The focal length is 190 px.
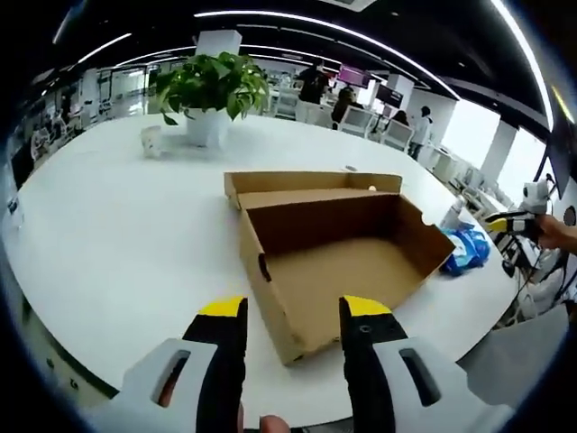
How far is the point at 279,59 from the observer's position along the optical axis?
482.7 centimetres

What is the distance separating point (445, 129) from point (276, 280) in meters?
6.01

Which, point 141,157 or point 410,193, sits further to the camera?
point 410,193

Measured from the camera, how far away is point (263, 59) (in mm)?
4802

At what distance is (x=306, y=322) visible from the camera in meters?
0.20

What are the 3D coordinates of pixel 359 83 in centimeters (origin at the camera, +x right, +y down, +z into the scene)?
(114.8, -235.9, 268.8)

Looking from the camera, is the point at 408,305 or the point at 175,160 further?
the point at 175,160

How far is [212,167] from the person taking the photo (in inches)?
16.86

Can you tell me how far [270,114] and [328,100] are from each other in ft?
3.42

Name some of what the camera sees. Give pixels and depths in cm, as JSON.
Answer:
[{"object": "box", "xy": [338, 257], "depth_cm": 28.6}]

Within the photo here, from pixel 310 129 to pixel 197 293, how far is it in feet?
3.08

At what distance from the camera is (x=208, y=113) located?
16.96 inches

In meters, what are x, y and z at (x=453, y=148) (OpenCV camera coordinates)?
(4.241, -1.784, 3.567)

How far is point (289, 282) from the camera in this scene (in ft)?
0.77

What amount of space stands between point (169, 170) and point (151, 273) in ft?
0.96

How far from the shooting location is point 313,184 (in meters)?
0.41

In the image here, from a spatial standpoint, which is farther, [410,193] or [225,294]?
[410,193]

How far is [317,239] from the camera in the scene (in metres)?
0.29
